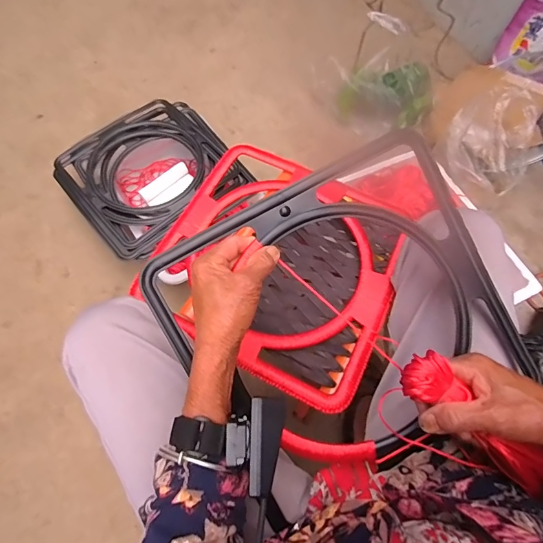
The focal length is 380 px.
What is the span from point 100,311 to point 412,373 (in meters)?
0.325

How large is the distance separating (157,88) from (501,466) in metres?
1.193

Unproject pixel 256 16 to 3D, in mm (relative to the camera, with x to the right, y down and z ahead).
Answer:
(-54, -918, 1326)

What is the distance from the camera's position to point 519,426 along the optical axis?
32.1 centimetres

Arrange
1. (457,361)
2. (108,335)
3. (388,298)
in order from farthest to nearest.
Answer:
(388,298), (108,335), (457,361)

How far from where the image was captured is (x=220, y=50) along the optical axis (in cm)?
123.4

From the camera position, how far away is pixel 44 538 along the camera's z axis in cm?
69.2

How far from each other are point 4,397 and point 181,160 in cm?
68.3

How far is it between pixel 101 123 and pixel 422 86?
0.923 m

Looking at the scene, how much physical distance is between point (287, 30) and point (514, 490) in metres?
1.472

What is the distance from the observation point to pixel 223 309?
1.082ft

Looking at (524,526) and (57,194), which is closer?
(524,526)

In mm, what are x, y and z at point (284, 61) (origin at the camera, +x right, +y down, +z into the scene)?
(43, -741, 1311)

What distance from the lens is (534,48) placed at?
1050 mm

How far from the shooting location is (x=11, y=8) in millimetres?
1254

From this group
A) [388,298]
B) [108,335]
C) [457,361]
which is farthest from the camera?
[388,298]

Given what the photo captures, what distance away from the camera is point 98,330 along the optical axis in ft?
1.338

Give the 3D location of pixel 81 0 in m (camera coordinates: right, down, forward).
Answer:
(-0.678, -0.962, 1.286)

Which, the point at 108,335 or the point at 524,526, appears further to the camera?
the point at 108,335

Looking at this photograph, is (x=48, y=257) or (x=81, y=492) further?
(x=48, y=257)

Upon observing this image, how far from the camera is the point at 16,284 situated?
34.16 inches

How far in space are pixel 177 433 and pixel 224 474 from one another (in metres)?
0.049

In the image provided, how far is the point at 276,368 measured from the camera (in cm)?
50.1
